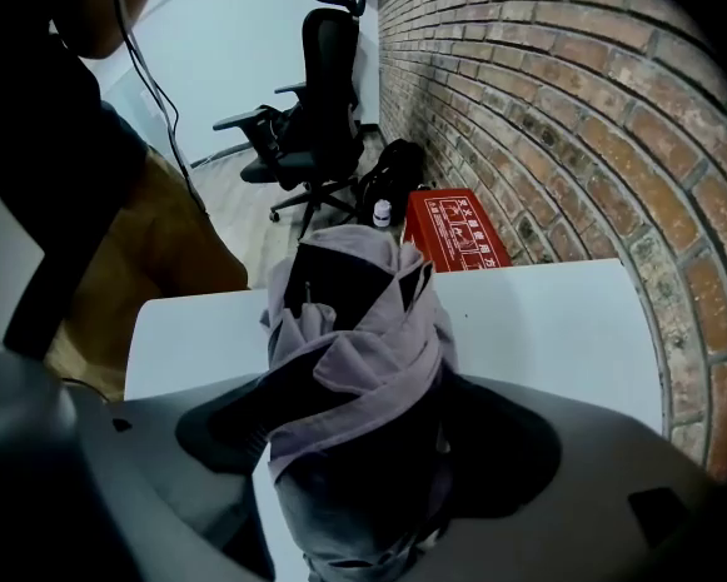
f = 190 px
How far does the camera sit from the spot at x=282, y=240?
111.1 cm

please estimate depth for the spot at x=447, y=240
40.8 cm

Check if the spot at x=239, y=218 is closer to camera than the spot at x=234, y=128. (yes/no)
yes

